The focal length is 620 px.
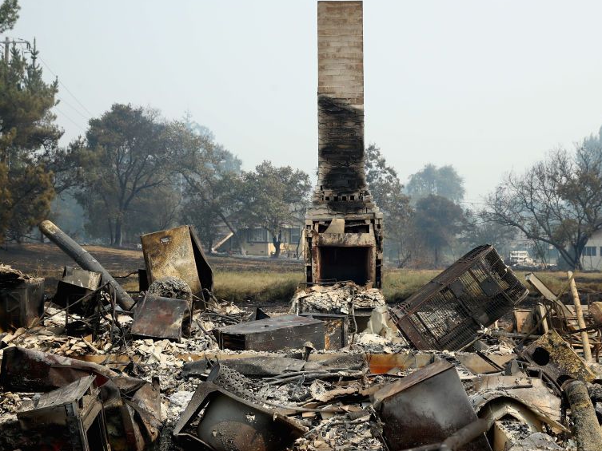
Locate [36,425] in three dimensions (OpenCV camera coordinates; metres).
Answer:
(-1.95, 1.48, 4.74)

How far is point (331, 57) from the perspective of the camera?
20.9m

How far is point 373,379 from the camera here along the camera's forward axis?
6614mm

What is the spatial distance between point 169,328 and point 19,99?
25158 millimetres

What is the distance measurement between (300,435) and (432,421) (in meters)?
1.10

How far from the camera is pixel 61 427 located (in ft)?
15.4

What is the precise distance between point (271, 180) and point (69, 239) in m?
29.8

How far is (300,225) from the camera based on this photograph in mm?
48192

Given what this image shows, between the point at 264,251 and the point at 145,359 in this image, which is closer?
the point at 145,359

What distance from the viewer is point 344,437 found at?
5205 mm

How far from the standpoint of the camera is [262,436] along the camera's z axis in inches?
187

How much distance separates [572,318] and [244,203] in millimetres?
36242

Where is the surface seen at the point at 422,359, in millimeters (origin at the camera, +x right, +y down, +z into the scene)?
(1549, 1710, 7783)

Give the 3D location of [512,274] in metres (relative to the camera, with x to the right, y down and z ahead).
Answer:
(3.52, 0.82, 10.03)

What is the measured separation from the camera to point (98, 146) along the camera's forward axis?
40835mm

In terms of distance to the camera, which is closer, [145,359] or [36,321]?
[145,359]

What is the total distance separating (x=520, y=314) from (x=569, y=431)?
26.4 feet

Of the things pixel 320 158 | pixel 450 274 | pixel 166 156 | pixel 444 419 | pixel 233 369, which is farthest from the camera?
pixel 166 156

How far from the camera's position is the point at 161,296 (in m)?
11.0

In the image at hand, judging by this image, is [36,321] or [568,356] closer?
[568,356]

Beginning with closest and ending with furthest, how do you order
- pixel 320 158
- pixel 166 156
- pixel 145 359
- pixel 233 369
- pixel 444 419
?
pixel 444 419 < pixel 233 369 < pixel 145 359 < pixel 320 158 < pixel 166 156

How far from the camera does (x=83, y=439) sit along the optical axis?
15.4ft

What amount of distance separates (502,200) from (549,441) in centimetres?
3882
